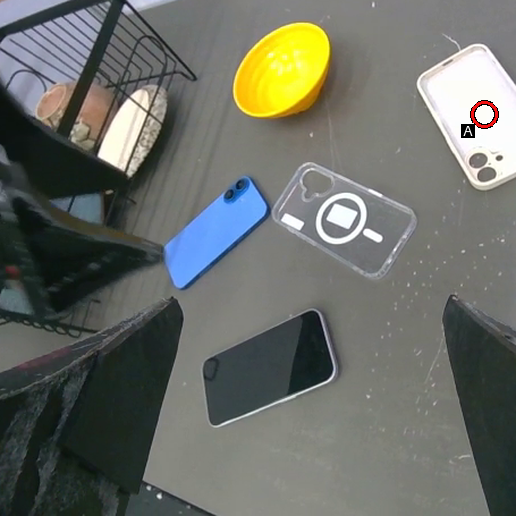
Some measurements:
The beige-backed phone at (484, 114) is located 13.5 in from the end effector's fingertips.
